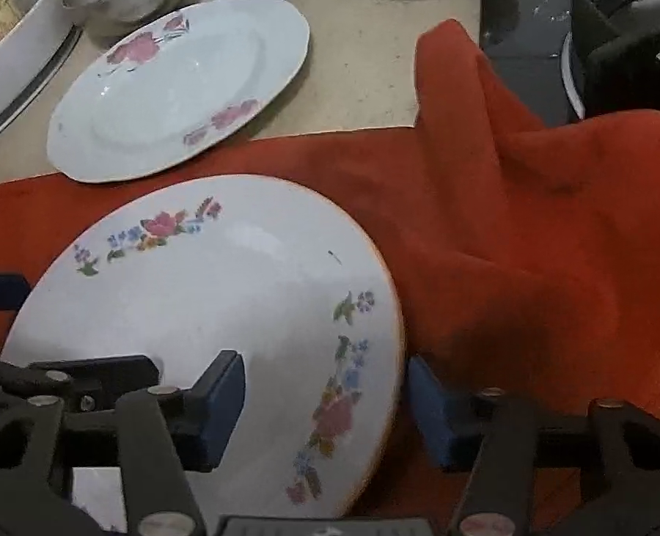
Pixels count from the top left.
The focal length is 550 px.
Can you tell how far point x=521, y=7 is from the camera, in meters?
0.285 meters from the camera.

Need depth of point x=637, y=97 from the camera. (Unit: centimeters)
Maybe 15.5 centimeters.

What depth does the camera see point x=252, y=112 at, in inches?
It's about 10.4 inches away.

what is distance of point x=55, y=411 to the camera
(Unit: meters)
That's 0.082 meters.

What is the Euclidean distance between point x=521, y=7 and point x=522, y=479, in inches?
~11.7 inches

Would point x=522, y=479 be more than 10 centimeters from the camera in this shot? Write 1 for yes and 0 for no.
0

